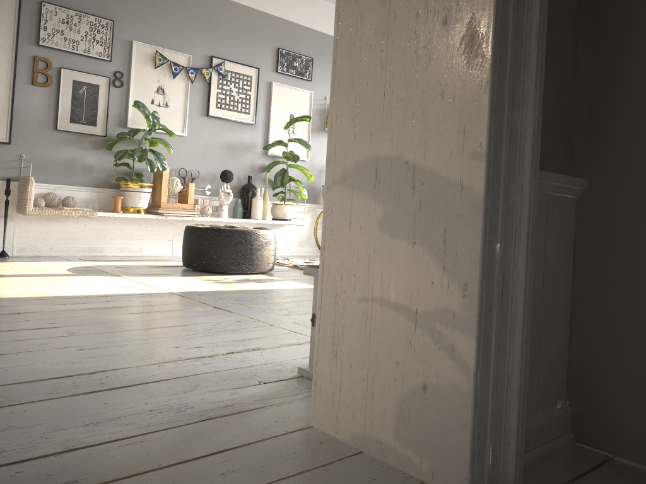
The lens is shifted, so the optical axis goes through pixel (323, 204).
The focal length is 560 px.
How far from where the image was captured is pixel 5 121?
4.38 metres

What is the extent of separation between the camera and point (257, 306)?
281 centimetres

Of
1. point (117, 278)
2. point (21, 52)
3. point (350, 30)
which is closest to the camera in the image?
point (350, 30)

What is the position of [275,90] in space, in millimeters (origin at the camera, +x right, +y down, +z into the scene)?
(-520, -1241, 6099)

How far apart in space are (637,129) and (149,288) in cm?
265

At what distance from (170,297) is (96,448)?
1.88 metres

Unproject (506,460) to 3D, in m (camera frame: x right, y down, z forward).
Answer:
(0.33, 0.46, 1.01)

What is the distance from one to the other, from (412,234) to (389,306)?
0.15m

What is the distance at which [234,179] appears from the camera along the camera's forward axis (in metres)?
5.81

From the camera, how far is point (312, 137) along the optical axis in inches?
256

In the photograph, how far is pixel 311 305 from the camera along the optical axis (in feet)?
9.65

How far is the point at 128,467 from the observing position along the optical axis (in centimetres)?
101

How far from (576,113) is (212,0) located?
4.97 m

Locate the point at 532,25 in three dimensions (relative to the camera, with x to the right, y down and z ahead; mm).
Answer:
(385, -328, 1026)

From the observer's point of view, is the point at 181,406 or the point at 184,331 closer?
the point at 181,406

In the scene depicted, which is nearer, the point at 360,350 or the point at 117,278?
the point at 360,350

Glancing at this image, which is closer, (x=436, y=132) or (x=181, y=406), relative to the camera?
(x=436, y=132)

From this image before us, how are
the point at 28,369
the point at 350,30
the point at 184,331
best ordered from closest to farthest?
the point at 350,30 < the point at 28,369 < the point at 184,331

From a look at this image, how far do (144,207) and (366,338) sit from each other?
13.4ft

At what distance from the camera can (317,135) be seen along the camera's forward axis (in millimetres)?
6537

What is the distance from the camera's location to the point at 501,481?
101 centimetres

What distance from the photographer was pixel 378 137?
1163 millimetres

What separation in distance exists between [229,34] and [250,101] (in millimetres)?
695
